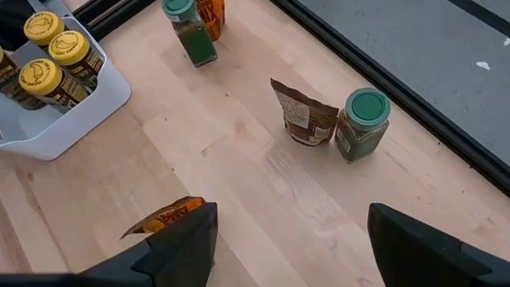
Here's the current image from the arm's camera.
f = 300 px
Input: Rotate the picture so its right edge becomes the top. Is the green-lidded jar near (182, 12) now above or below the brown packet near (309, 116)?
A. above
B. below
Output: B.
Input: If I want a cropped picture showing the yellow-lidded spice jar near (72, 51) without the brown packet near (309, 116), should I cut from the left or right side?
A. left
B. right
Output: B.
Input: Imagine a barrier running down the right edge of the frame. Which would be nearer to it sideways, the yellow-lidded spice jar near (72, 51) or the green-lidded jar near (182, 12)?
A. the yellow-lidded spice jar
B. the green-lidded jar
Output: B.
